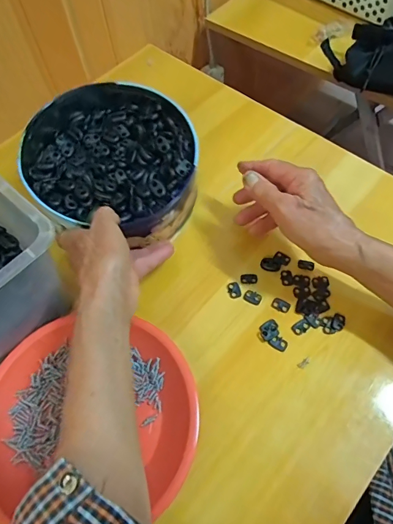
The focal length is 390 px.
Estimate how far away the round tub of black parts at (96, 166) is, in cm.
44.5
